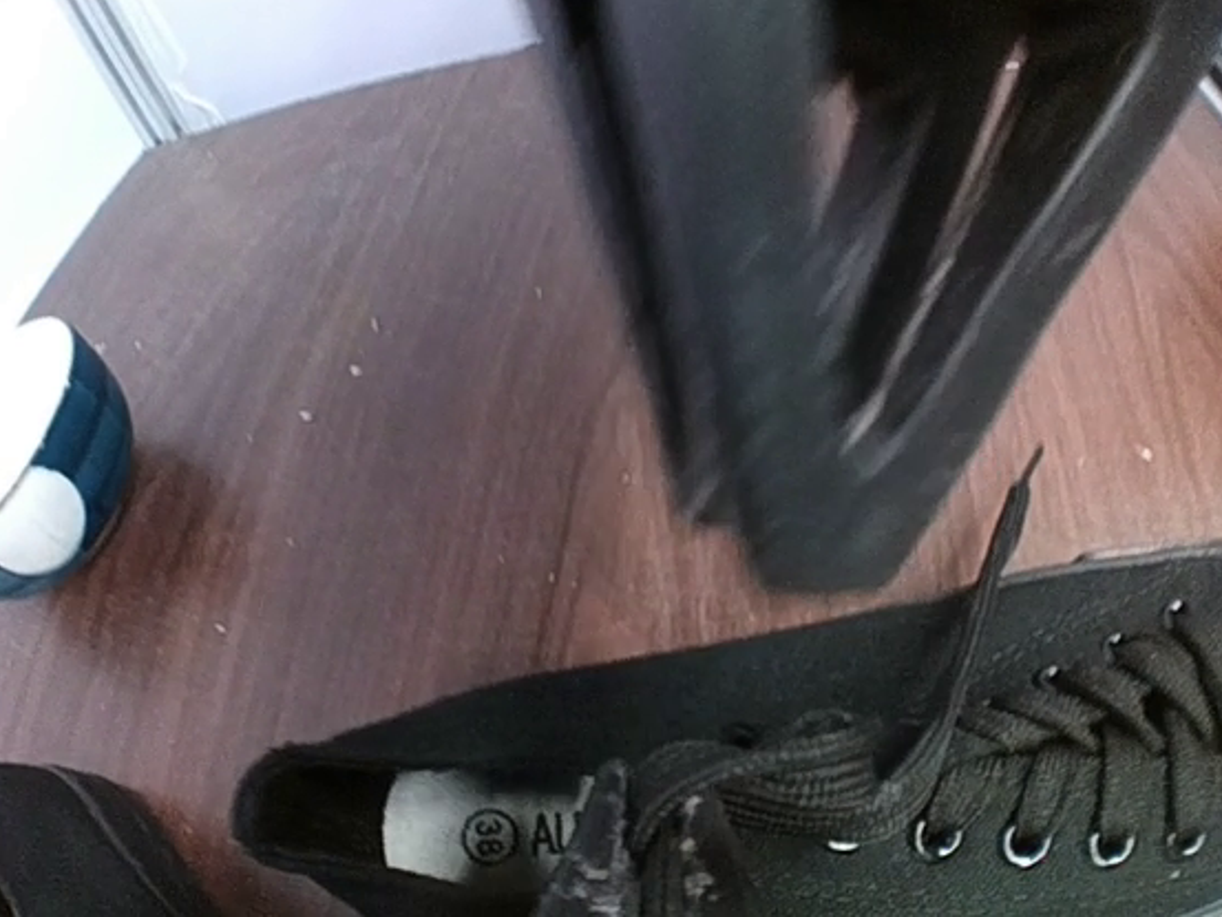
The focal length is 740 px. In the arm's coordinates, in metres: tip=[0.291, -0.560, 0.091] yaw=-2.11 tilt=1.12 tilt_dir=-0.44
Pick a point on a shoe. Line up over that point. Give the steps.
Shoe: pixel (1094, 739)
Going straight down, the gripper lands at: (717, 844)
Error right in the image ≈ 0.071 m
Error up in the image ≈ 0.004 m
Image right, in the arm's axes = (cos(yaw), sin(yaw)) = (cos(-2.11), sin(-2.11)) = (-0.513, -0.858)
Image up, in the arm's axes = (-sin(yaw), cos(yaw)) = (0.858, -0.513)
Move = error right × image right + error up × image up = 0.071 × (-0.513, -0.858) + 0.004 × (0.858, -0.513) = (-0.033, -0.063) m
Goal = tip + move = (0.291, -0.560) + (-0.033, -0.063) = (0.258, -0.623) m
Distance to move = √((-0.033)² + (-0.063)²) = 0.071 m
Lined up before moving (within 0.02 m)? 0.071 ≥ 0.02, so no
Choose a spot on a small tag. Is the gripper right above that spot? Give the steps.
Small tag: pixel (460, 829)
Going straight down, the gripper lands at: (717, 844)
Error right in the image ≈ -0.052 m
Error up in the image ≈ 0.001 m
Image right, in the arm's axes = (cos(yaw), sin(yaw)) = (cos(-2.11), sin(-2.11)) = (-0.513, -0.858)
Image up, in the arm's axes = (-sin(yaw), cos(yaw)) = (0.858, -0.513)
Move = error right × image right + error up × image up = -0.052 × (-0.513, -0.858) + 0.001 × (0.858, -0.513) = (0.028, 0.044) m
Goal = tip + move = (0.291, -0.560) + (0.028, 0.044) = (0.319, -0.516) m
Distance to move = √(0.028² + 0.044²) = 0.052 m
Lined up (within 0.02 m)? 0.052 ≥ 0.02, so no
